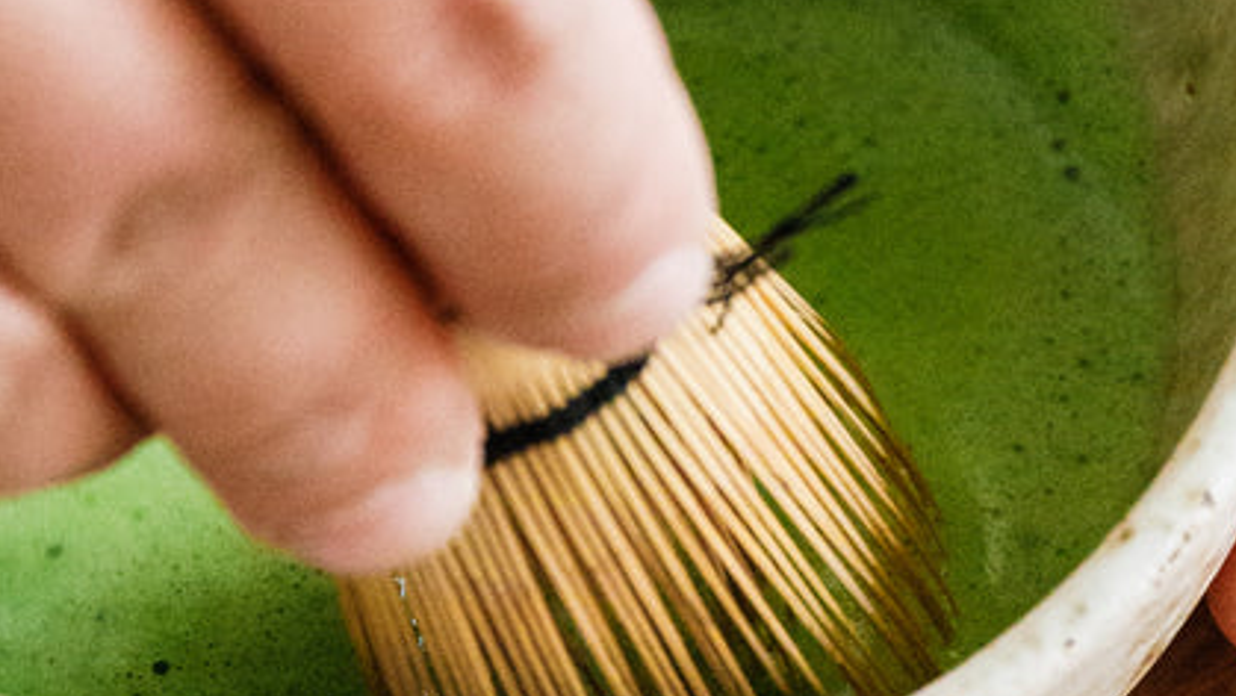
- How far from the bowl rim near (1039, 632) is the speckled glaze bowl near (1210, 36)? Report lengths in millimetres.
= 63
